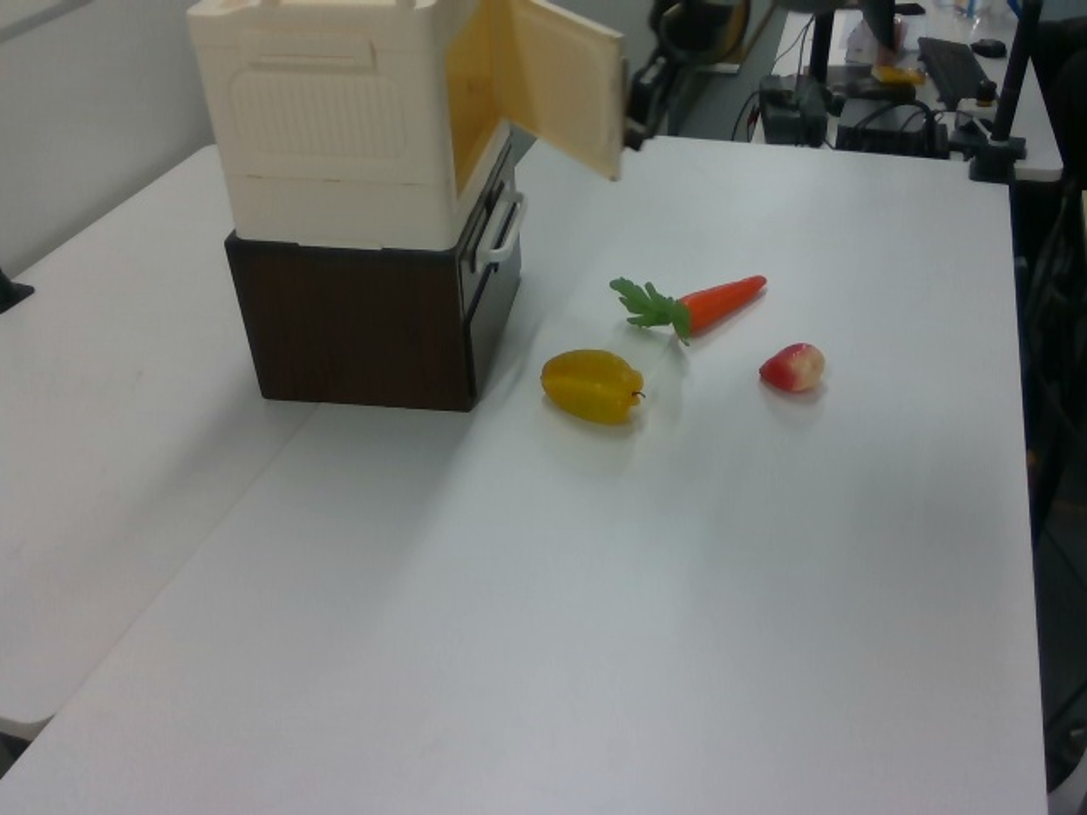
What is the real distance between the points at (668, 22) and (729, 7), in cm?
6.2
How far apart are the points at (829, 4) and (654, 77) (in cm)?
20.6
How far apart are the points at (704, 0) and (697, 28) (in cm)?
2.5
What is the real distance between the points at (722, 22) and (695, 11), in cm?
3.6
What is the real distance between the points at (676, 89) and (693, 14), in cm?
11.2
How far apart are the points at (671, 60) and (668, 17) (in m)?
0.041
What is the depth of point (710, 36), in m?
1.014
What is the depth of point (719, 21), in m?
1.005
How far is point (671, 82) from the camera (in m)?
1.057
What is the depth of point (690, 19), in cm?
99.7
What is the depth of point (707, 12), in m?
0.991
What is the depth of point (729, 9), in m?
1.008
